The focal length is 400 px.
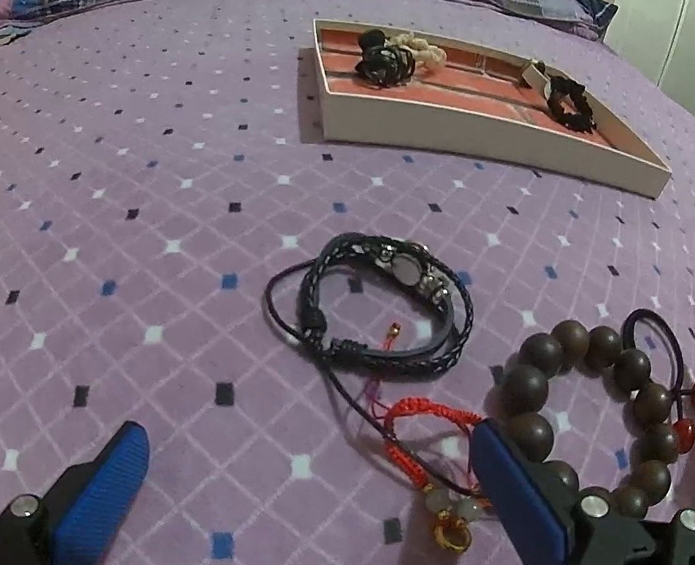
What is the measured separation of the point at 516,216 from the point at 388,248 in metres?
0.101

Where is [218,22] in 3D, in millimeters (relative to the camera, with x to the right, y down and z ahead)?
(-181, -393, 490)

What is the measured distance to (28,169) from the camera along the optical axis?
20.8 centimetres

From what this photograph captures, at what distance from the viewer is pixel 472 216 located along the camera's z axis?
0.710ft

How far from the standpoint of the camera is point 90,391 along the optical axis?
0.118 m

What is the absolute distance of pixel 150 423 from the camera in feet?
0.377

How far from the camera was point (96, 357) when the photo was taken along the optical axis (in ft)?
0.418

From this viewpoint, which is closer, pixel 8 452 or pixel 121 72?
pixel 8 452

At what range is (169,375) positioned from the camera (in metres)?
0.128

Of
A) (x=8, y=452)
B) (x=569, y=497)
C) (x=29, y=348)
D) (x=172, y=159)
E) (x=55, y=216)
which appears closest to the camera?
(x=569, y=497)

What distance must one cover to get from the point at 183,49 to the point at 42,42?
42.1 cm

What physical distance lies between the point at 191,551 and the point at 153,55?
49.1 centimetres

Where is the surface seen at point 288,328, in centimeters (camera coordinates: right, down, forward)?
(-2.1, 1.7, 14.4)

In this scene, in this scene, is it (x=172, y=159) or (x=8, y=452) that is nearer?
(x=8, y=452)

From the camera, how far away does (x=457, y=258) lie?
7.57 inches

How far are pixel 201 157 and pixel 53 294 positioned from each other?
12.3 cm

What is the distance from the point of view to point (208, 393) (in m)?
0.127

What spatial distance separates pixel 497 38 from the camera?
615 mm

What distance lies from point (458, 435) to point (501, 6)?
4.180 feet

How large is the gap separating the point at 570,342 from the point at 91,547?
0.580 ft

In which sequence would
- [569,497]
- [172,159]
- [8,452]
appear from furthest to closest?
1. [172,159]
2. [8,452]
3. [569,497]

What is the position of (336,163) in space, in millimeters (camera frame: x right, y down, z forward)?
(-6, -72, 236)
